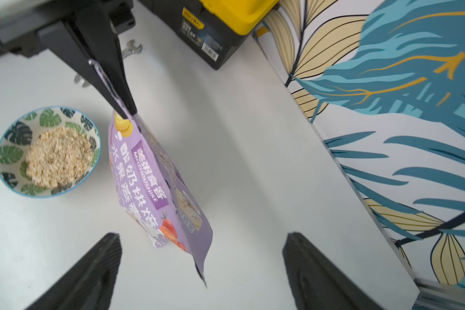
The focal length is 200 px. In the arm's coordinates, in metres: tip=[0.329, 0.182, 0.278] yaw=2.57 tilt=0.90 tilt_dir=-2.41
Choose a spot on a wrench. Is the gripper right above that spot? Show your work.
Wrench: at (133, 48)
Spot straight below the gripper: (172, 231)
Error right in the picture ≈ -0.072 m
Error up in the picture ≈ 0.316 m
Picture right, in the arm's axes = (cos(yaw), sin(yaw)) = (cos(2.57), sin(2.57)) = (-0.841, 0.541)
Picture up, in the arm's axes = (-sin(yaw), cos(yaw)) = (-0.541, -0.841)
Move = error right * picture right + error up * picture up = -0.072 * (-0.841, 0.541) + 0.316 * (-0.541, -0.841) = (-0.110, -0.305) m
Goal = tip + move = (0.329, 0.182) + (-0.110, -0.305) = (0.219, -0.123) m
Distance to move = sqrt((-0.110)^2 + (-0.305)^2) = 0.324 m
Lined up (within 0.02 m)? 0.324 >= 0.02, so no
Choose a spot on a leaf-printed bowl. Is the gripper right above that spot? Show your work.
Leaf-printed bowl: at (23, 132)
Spot straight below the gripper: (172, 231)
Error right in the picture ≈ -0.193 m
Error up in the picture ≈ 0.110 m
Picture right, in the arm's axes = (cos(yaw), sin(yaw)) = (cos(2.57), sin(2.57)) = (-0.841, 0.541)
Picture up, in the arm's axes = (-sin(yaw), cos(yaw)) = (-0.541, -0.841)
Move = error right * picture right + error up * picture up = -0.193 * (-0.841, 0.541) + 0.110 * (-0.541, -0.841) = (0.103, -0.197) m
Goal = tip + move = (0.329, 0.182) + (0.103, -0.197) = (0.432, -0.015) m
Distance to move = sqrt(0.103^2 + (-0.197)^2) = 0.222 m
Lined up (within 0.02 m)? 0.222 >= 0.02, so no
